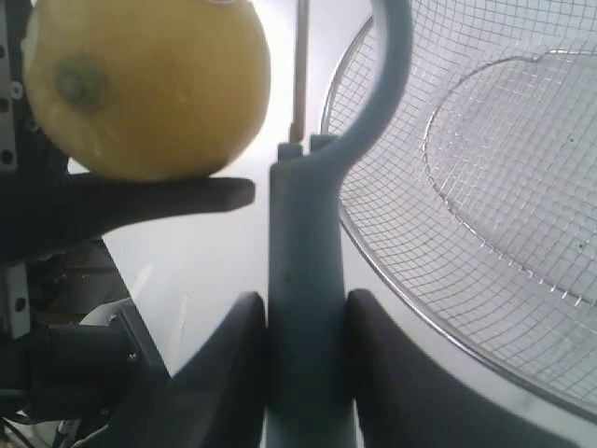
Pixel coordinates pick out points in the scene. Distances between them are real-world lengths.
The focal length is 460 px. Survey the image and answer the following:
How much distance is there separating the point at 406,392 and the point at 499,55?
29.4 centimetres

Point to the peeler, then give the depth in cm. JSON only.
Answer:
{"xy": [304, 280], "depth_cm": 10.3}

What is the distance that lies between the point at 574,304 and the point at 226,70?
225 mm

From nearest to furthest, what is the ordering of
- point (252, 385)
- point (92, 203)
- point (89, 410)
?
1. point (252, 385)
2. point (92, 203)
3. point (89, 410)

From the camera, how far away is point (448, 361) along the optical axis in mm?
280

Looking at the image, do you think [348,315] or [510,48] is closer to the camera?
[348,315]

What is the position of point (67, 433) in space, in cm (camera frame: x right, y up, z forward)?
(-25.4, -25.3, 51.1)

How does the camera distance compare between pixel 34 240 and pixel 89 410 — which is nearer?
pixel 34 240

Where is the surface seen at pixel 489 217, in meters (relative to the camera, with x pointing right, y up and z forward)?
(0.118, -0.009, 0.284)

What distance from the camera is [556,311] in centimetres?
24.4

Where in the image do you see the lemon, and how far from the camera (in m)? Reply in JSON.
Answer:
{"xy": [149, 85], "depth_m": 0.095}

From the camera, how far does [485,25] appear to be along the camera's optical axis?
0.315m

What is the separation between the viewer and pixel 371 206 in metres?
0.343

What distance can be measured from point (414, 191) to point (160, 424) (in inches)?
11.04

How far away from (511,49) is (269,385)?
28.7cm

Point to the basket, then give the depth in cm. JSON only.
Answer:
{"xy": [486, 187], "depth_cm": 29.1}

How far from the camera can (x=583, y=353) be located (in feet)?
0.755

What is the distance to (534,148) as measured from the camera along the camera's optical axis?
0.913 ft

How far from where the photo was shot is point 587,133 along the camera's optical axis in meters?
0.261

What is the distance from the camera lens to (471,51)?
1.057ft
